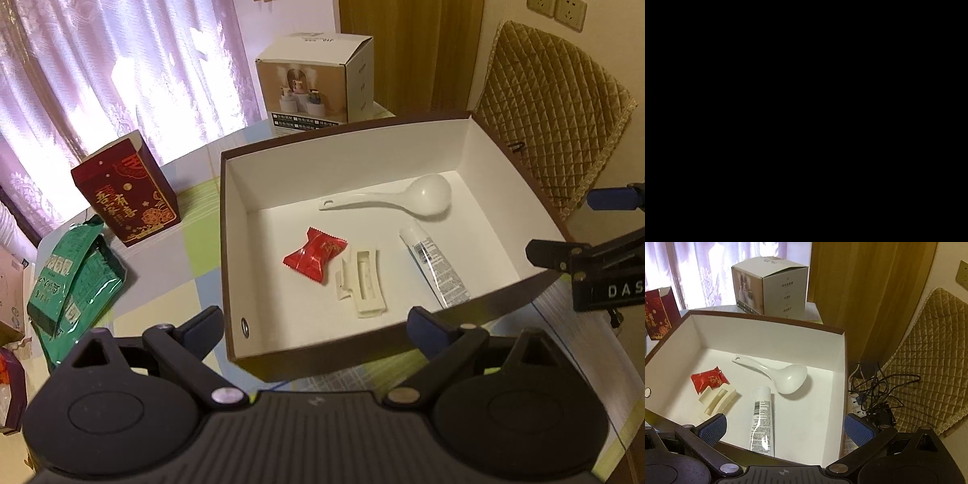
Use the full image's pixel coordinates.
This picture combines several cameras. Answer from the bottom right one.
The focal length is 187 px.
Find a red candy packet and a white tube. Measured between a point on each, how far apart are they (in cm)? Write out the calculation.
Red candy packet: at (709, 381), depth ~ 35.7 cm
White tube: at (762, 417), depth ~ 31.4 cm
Gap across the image ~ 12.8 cm
Depth gap = 35.7 - 31.4 = 4.3 cm
Total distance = sqrt(gap across the image**2 + depth gap**2) = sqrt(12.8**2 + 4.3**2) = 13.5 cm
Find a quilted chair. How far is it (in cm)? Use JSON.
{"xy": [934, 357], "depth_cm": 50.6}
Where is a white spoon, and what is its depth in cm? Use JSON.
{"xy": [782, 374], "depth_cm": 38.6}
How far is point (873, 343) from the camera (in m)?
0.796
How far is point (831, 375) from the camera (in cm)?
40.3
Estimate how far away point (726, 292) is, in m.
1.408
